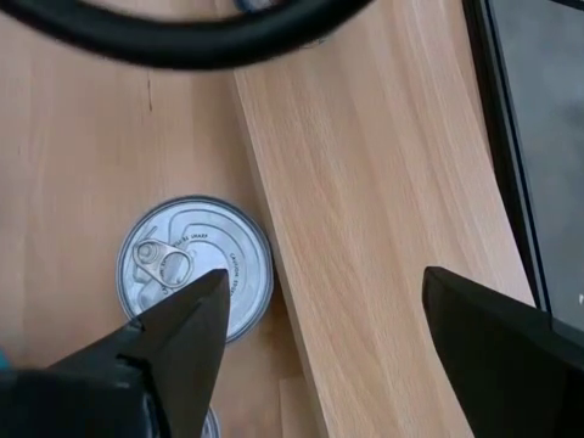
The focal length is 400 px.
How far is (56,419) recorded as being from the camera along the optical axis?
0.038 meters

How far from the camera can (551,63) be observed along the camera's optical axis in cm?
197.8

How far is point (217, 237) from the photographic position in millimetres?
227

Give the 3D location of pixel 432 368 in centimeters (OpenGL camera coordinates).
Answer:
(9.0, -9.5, -25.2)

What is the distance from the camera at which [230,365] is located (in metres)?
0.243

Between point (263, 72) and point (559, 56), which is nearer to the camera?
point (263, 72)

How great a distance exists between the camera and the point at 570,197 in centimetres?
181.5

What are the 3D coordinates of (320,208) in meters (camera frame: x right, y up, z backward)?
(0.017, 0.006, -0.242)

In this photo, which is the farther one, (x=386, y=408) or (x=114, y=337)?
(x=386, y=408)

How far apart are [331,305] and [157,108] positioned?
16.8cm

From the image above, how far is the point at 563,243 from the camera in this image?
1.729 m

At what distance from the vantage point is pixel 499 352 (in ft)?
0.244

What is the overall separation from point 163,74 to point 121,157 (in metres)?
0.066

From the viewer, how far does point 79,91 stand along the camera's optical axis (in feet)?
0.784

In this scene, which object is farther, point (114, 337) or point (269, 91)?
point (269, 91)

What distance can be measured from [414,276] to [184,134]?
179mm

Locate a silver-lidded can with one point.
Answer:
(195,268)

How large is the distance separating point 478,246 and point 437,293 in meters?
0.215
